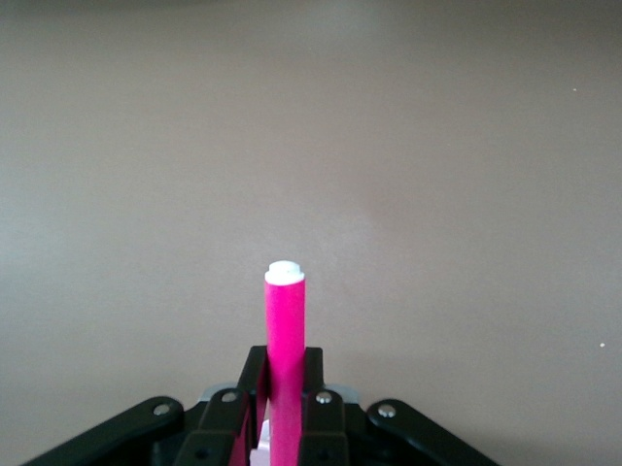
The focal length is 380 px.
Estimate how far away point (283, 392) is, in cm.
14.3
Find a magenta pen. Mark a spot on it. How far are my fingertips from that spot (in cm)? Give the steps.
Where the fingertips would meet: at (288, 371), depth ≈ 16.4 cm
Magenta pen: at (284, 340), depth ≈ 13.7 cm
Forward = object depth − fingertip depth = 13.7 − 16.4 = -2.7 cm
Right of the fingertips ≈ 0.0 cm
Down from the fingertips ≈ -2.1 cm
Total distance = √(forward² + right² + down²) = √((-2.7)² + 0.0² + (-2.1)²) = 3.4 cm
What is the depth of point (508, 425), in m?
0.273
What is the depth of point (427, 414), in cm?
28.3
